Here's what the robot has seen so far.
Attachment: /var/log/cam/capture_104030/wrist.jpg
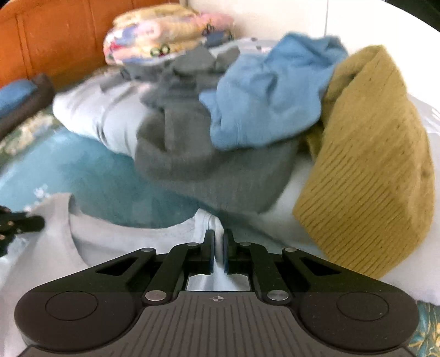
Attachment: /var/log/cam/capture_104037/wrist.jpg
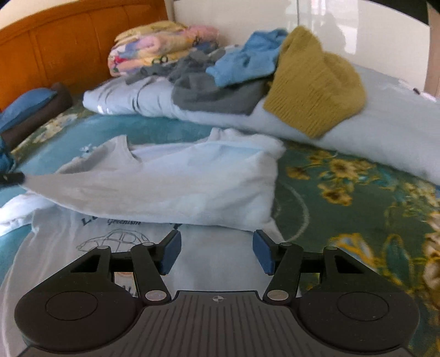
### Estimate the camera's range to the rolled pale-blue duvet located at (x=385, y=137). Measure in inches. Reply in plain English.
The camera is separated from the rolled pale-blue duvet located at (x=385, y=137) by 8.4 in.

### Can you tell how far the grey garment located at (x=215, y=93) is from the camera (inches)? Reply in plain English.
The grey garment located at (x=215, y=93) is at a depth of 11.9 in.

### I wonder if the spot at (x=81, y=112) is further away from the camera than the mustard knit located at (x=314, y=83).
Yes.

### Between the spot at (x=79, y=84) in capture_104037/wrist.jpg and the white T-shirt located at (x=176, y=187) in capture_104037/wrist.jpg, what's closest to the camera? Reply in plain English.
Of the spot at (x=79, y=84) in capture_104037/wrist.jpg and the white T-shirt located at (x=176, y=187) in capture_104037/wrist.jpg, the camera is closer to the white T-shirt located at (x=176, y=187) in capture_104037/wrist.jpg.

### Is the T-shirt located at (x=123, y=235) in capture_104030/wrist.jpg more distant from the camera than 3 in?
Yes.

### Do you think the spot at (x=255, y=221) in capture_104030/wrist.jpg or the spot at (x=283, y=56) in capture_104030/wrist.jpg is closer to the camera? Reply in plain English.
The nearer to the camera, of the spot at (x=255, y=221) in capture_104030/wrist.jpg and the spot at (x=283, y=56) in capture_104030/wrist.jpg, is the spot at (x=255, y=221) in capture_104030/wrist.jpg.

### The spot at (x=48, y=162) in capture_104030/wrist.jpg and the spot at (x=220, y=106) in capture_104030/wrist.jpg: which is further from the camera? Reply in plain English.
Of the spot at (x=48, y=162) in capture_104030/wrist.jpg and the spot at (x=220, y=106) in capture_104030/wrist.jpg, the more distant from the viewpoint is the spot at (x=48, y=162) in capture_104030/wrist.jpg.

